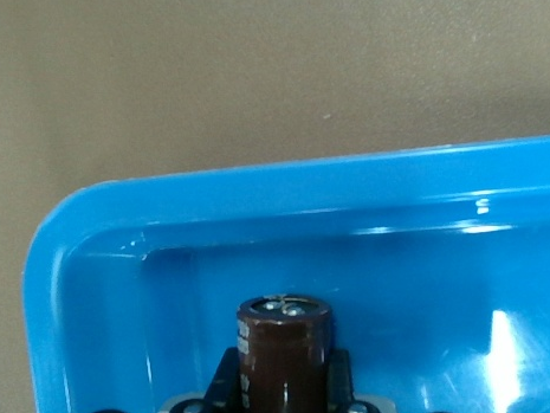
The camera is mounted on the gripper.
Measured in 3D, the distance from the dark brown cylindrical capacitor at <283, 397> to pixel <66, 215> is 86 millimetres.
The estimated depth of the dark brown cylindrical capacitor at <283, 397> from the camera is 133 millimetres.
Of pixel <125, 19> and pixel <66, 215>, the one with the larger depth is pixel <125, 19>.
